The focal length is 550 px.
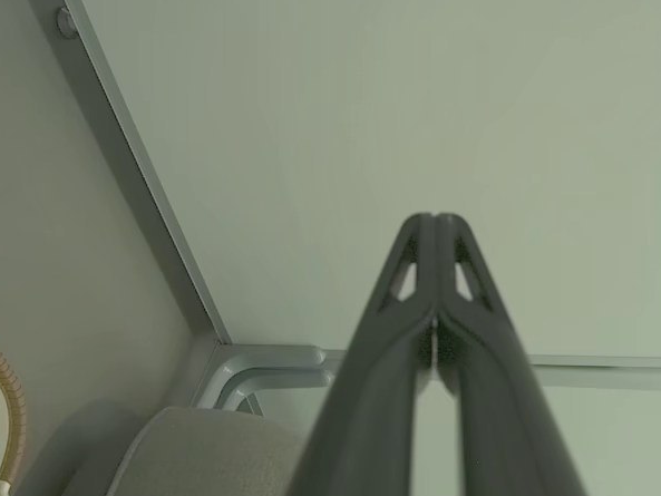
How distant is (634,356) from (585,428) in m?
0.189

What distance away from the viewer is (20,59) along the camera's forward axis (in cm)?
63.1

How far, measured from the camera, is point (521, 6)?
0.490 meters

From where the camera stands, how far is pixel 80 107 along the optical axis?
0.724m

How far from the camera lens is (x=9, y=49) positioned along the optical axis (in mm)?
617

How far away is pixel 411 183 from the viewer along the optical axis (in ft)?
2.184

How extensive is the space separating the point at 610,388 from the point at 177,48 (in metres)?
0.788

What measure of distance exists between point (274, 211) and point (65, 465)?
394 mm

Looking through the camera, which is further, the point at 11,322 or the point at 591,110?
the point at 11,322

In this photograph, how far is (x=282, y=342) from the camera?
0.944 metres

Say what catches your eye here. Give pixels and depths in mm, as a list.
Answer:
- pale wall panel (596,74): 514 mm

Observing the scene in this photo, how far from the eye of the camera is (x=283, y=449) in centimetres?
65.3

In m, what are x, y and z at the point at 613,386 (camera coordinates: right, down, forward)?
(0.450, 0.222, 0.826)

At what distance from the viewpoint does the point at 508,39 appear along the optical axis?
516 millimetres

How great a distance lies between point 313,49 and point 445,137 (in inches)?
6.91

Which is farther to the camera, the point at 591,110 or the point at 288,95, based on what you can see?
the point at 288,95

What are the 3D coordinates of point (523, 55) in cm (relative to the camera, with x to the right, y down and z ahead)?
(19.7, -19.7, 52.2)

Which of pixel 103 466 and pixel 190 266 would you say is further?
pixel 190 266
